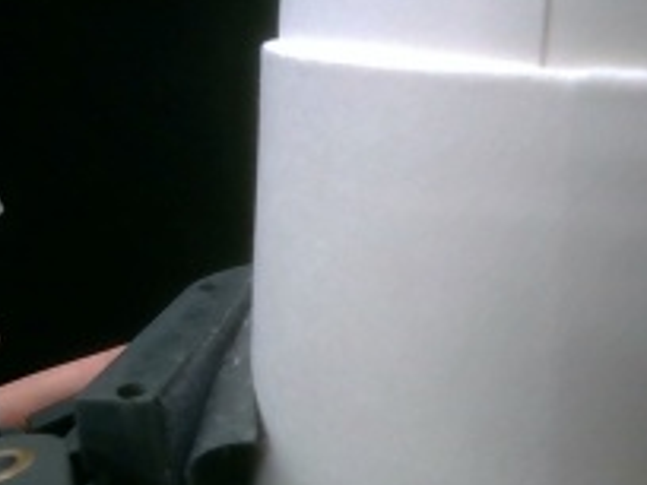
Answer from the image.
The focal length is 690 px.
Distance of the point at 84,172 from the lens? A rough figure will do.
1.3 m
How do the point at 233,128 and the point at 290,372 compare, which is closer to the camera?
the point at 290,372
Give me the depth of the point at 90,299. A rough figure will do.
1.4 m
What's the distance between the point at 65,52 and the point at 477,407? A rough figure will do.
1.3 m
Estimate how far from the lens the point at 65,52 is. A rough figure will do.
1.3 m
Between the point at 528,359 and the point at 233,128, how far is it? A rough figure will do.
1.4 m
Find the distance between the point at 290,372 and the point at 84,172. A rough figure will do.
1.3 m
